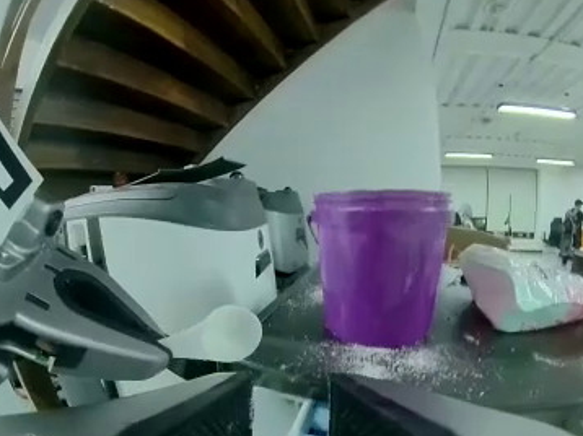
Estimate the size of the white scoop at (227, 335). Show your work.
Real size ≈ 6.2 cm
Edges: (187, 359), (257, 318)
Apparent size = √((257 − 187)² + (359 − 318)²) = 81 px
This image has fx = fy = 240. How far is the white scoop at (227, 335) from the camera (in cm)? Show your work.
Distance = focal length × real size / apparent size = 240 × 6.2 / 81 = 18.4 cm
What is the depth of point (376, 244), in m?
0.227
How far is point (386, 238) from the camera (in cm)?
22.2
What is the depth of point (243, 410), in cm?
9.1
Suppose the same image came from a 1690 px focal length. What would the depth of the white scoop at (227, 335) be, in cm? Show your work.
Distance = focal length × real size / apparent size = 1690 × 6.2 / 81 = 129.4 cm
